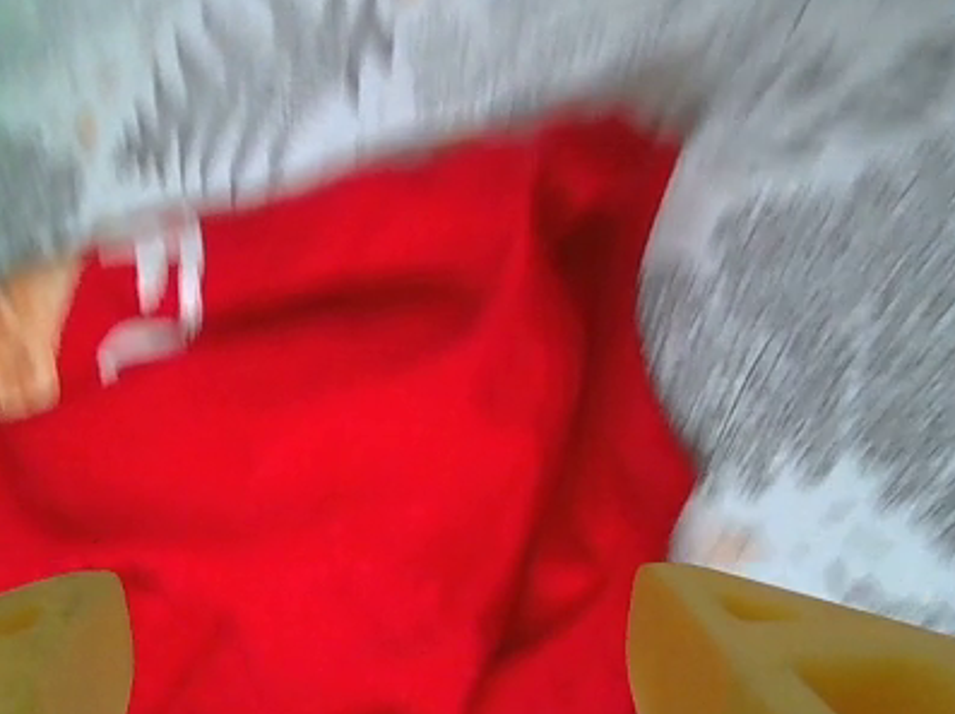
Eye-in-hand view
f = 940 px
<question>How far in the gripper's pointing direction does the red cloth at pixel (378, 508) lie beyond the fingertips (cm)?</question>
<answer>14.7 cm in the pointing direction.</answer>
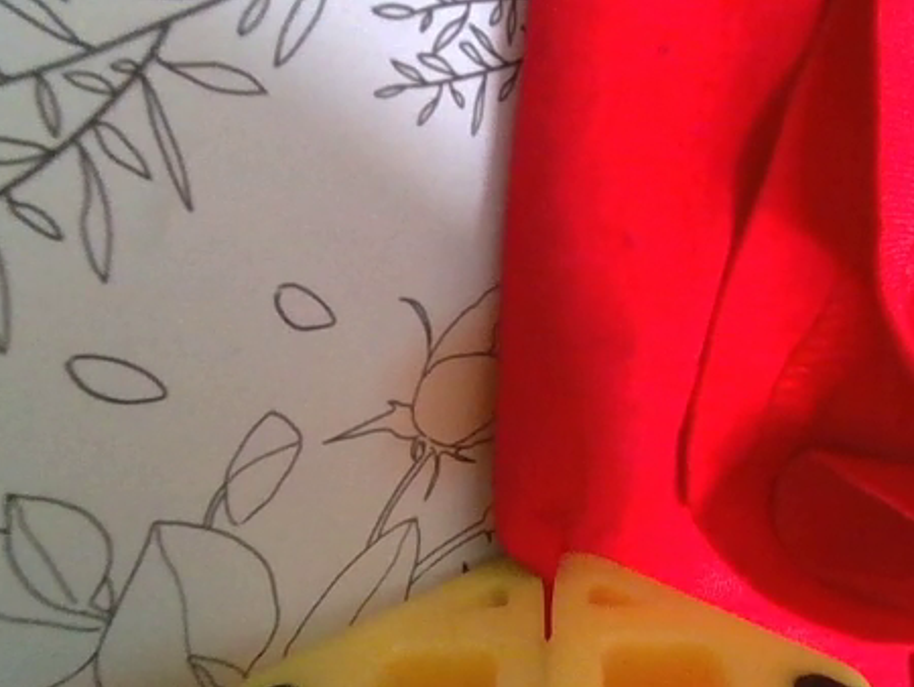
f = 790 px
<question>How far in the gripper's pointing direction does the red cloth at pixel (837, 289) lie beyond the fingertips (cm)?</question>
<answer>2.0 cm in the pointing direction.</answer>
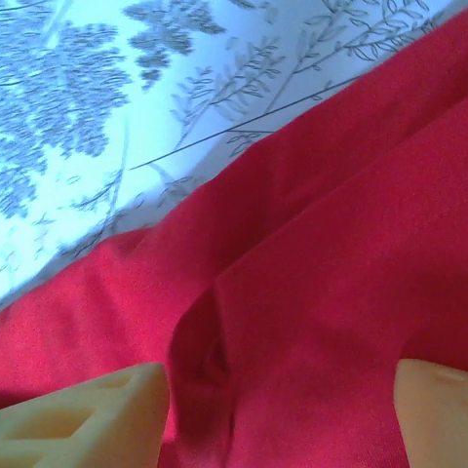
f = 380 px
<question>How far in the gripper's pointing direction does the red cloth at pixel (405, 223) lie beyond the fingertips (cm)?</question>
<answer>1.9 cm in the pointing direction.</answer>
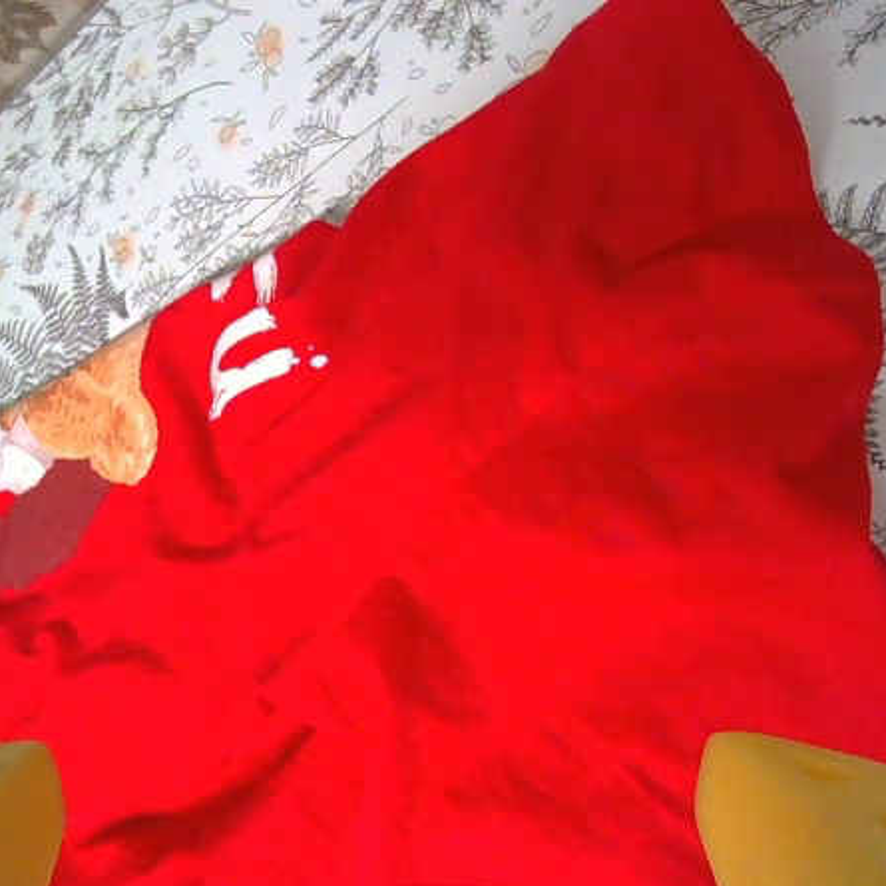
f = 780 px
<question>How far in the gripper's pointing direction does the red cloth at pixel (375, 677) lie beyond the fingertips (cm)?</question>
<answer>12.7 cm in the pointing direction.</answer>
